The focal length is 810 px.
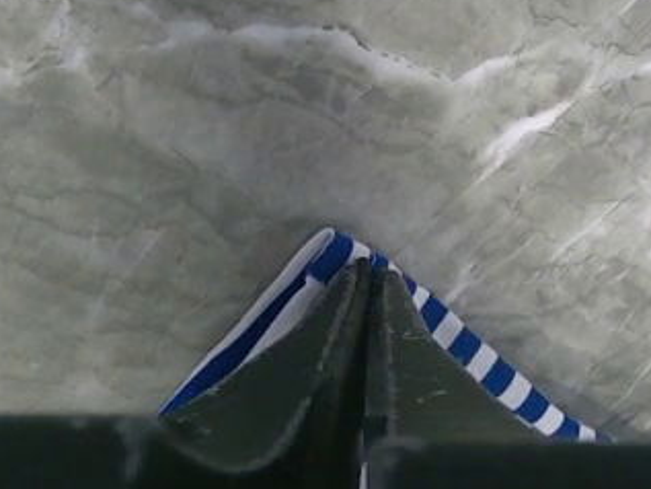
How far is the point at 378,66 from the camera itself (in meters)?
0.138

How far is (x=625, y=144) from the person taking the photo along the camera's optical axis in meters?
0.161

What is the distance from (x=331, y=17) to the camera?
132 mm

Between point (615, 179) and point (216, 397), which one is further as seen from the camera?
point (615, 179)

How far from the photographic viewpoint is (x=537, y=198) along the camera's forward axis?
161mm

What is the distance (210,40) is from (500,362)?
0.313 ft

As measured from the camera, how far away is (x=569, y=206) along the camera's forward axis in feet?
0.539

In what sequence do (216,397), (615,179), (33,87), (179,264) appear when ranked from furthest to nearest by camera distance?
1. (615,179)
2. (179,264)
3. (33,87)
4. (216,397)

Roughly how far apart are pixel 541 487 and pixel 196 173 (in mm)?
111

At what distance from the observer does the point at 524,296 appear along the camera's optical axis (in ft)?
0.563

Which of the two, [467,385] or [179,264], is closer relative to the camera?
[467,385]

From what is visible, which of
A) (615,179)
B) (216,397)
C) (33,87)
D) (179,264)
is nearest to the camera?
(216,397)

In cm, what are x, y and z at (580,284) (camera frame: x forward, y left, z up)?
(17.5, -5.7, -0.9)

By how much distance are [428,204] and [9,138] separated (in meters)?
0.074

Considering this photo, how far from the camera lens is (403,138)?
0.479 ft

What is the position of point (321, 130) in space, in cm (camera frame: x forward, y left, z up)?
(14.0, 0.1, 2.0)

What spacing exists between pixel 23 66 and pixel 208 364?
6.4cm

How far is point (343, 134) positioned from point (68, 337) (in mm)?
59

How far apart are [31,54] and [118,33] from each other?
0.013 metres

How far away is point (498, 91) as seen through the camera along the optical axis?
14.7 cm

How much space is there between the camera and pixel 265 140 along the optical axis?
13.9 cm

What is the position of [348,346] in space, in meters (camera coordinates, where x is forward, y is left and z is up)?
(0.106, -0.003, -0.013)

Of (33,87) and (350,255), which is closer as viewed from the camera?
(33,87)
